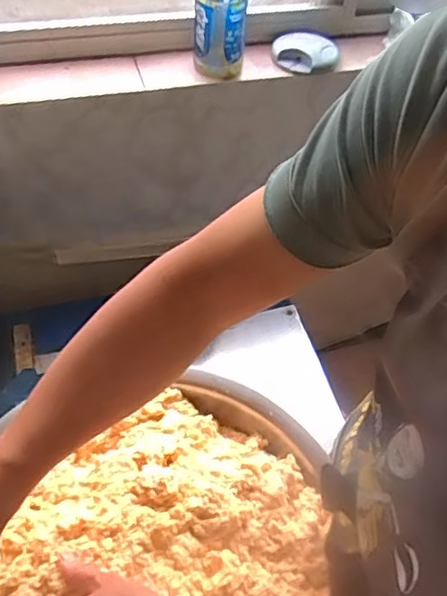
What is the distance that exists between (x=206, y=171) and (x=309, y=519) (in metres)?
0.712

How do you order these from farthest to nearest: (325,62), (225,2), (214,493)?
(325,62)
(225,2)
(214,493)

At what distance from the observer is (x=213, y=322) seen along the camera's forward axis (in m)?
0.463

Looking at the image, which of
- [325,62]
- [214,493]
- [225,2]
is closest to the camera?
[214,493]

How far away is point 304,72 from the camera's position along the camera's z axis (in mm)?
1030

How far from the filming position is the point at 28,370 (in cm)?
108.5

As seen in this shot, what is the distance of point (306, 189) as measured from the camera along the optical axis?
36.9 centimetres

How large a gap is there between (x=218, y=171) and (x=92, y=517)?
72.6 cm

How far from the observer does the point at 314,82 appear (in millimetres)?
1049

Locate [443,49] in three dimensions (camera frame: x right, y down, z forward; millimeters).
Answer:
(110, -124, 293)

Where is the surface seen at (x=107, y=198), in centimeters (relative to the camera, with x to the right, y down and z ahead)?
(-21.8, -18.7, 111.3)

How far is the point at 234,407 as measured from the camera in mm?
759

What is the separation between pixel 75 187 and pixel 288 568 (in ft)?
2.436

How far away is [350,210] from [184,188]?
0.820 m

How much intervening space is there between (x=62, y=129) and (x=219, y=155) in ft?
0.973

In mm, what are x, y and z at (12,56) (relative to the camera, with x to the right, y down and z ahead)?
(-344, -393, 961)

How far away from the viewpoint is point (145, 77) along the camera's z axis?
100.2cm

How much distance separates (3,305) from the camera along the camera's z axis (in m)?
1.173

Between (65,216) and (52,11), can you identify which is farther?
(65,216)

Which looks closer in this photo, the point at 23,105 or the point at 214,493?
the point at 214,493

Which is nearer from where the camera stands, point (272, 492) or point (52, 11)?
point (272, 492)

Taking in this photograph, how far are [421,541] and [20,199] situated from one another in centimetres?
89.7

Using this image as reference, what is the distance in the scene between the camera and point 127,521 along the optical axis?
59.0 cm
